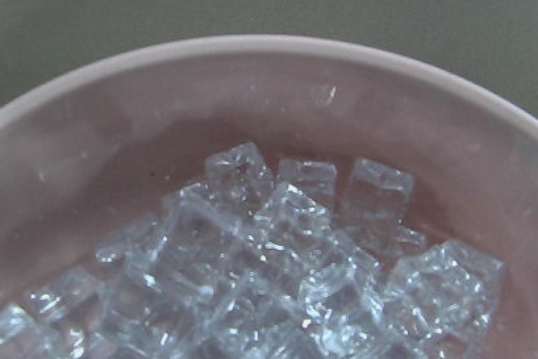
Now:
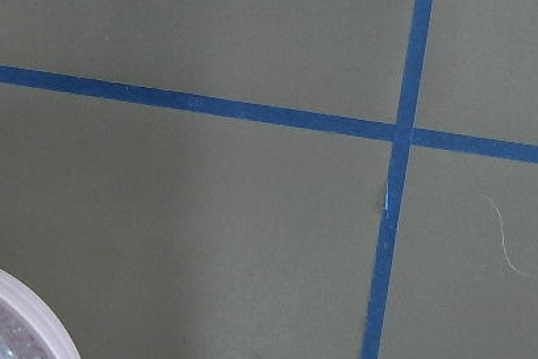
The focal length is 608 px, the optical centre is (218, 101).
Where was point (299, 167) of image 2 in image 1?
out of view
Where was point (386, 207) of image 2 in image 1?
out of view
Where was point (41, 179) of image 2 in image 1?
out of view
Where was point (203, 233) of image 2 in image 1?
out of view
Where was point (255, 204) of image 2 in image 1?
out of view
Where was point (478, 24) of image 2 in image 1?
out of view
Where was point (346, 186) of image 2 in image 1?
out of view
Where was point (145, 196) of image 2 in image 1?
out of view
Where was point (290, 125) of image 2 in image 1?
out of view
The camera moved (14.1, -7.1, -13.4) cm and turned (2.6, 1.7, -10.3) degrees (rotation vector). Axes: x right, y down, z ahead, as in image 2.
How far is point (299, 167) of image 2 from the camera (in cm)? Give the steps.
In image 1: out of view, so can't triangulate
Depth by eye ~ 35.5 cm
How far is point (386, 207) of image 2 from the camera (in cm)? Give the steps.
In image 1: out of view, so can't triangulate
Depth by eye ~ 35.4 cm
